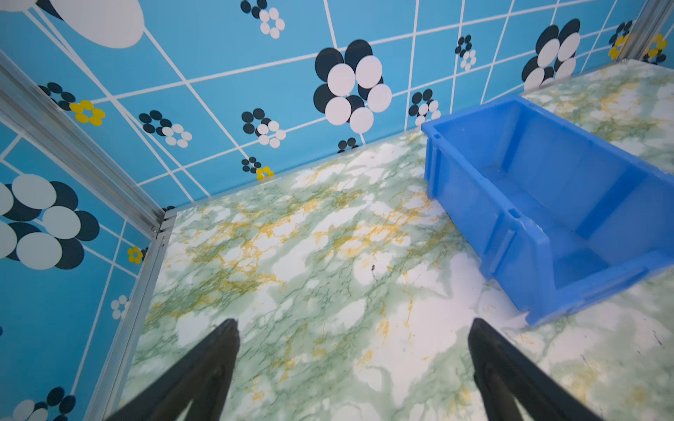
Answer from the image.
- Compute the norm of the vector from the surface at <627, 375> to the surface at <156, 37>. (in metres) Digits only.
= 0.648
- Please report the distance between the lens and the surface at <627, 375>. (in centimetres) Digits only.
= 21.5
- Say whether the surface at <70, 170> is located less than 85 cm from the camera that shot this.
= yes
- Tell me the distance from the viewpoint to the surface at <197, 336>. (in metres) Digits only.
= 0.303
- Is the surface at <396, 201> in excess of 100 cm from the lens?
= no
